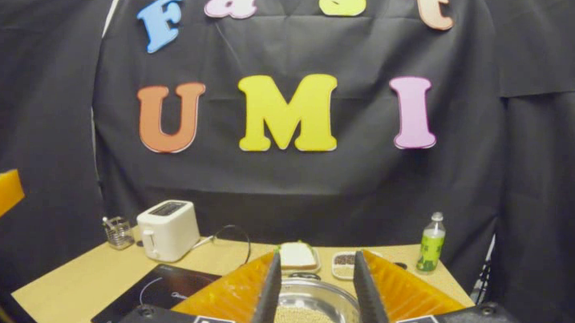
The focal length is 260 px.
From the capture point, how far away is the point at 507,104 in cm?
74.5

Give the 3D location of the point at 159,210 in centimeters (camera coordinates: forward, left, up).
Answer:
(75.0, 41.8, -17.9)

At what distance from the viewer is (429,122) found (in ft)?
2.845

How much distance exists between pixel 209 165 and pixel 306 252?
51.5 centimetres

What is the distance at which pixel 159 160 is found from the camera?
0.961 meters

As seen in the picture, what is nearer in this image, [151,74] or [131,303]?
[131,303]

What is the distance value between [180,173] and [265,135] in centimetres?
37.9

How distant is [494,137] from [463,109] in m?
0.192

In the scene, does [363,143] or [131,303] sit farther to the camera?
[363,143]

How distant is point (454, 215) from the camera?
0.864 m

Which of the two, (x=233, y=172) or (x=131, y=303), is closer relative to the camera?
(x=131, y=303)

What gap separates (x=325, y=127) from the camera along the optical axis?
92.6 centimetres

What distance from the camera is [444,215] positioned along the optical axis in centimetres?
87.5

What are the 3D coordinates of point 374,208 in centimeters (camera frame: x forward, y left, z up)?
(92.7, -32.9, -20.7)

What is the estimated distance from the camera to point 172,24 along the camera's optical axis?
91.2cm

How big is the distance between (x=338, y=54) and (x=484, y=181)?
32.86 inches

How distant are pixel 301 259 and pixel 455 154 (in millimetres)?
733

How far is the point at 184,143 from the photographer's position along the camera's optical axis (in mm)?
964

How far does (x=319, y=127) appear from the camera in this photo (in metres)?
0.928

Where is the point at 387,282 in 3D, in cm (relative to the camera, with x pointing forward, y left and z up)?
(9.8, -4.4, -6.3)

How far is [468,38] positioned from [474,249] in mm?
1067
